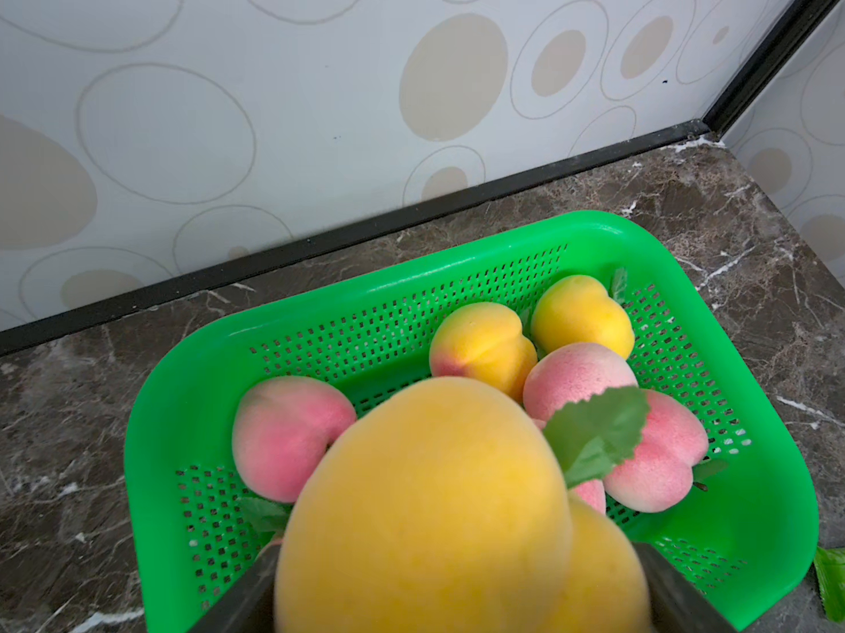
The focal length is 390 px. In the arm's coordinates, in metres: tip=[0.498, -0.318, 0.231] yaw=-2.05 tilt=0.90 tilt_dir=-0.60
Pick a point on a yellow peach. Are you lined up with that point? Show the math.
Yellow peach: at (424, 506)
Where the gripper would land if lowered straight down: (459, 561)
Gap right in the image ≈ -0.011 m
Gap up in the image ≈ 0.010 m
Image right, in the arm's axes = (cos(yaw), sin(yaw)) = (cos(-2.05), sin(-2.05)) = (-0.461, -0.887)
Image up, in the arm's axes = (-sin(yaw), cos(yaw)) = (0.887, -0.461)
Move = gap right × image right + gap up × image up = -0.011 × (-0.461, -0.887) + 0.010 × (0.887, -0.461) = (0.014, 0.005) m
Target = tip + move = (0.498, -0.318) + (0.014, 0.005) = (0.512, -0.313) m
Distance to move = √(0.014² + 0.005²) = 0.015 m
Lined up (within 0.02 m)? 0.015 < 0.02, so yes
